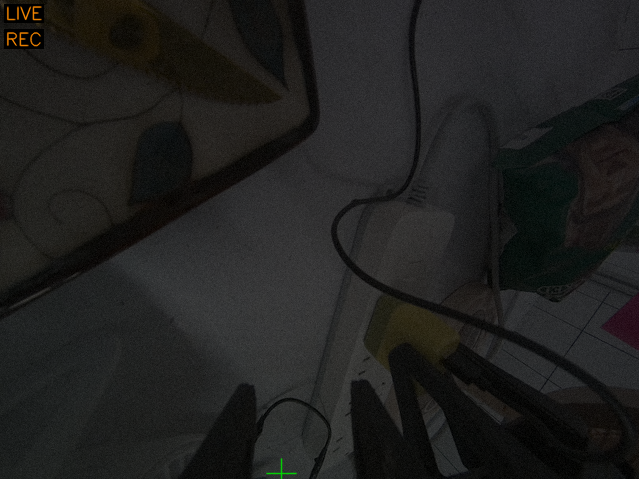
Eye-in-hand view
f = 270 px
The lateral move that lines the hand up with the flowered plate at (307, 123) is 0.010m right.
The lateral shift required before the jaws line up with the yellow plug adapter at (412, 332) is 0.078m right.
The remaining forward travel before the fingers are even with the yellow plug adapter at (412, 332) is 0.061m.
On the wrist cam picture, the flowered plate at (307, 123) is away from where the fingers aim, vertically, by 0.077m up.
